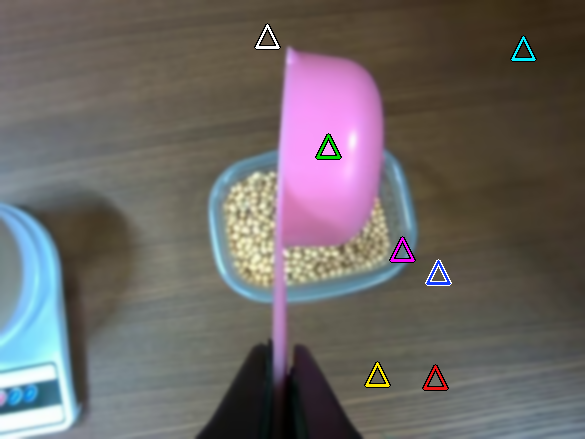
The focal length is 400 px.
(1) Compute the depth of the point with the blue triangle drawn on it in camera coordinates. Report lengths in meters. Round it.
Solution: About 0.38 m
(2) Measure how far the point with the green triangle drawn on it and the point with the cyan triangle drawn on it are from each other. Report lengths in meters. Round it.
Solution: About 0.41 m
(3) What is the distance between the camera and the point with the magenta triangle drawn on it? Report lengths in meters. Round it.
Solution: About 0.31 m
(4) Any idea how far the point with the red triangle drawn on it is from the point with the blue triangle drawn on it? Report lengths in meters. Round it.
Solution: About 0.10 m
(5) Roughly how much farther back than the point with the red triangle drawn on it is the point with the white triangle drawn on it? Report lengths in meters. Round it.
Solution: About 0.05 m
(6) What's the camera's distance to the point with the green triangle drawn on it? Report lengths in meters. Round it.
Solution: About 0.11 m
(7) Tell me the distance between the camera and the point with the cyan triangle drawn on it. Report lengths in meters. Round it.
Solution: About 0.41 m
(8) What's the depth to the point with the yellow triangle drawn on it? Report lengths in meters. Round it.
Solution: About 0.36 m
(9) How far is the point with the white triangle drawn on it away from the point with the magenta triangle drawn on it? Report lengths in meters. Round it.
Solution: About 0.27 m
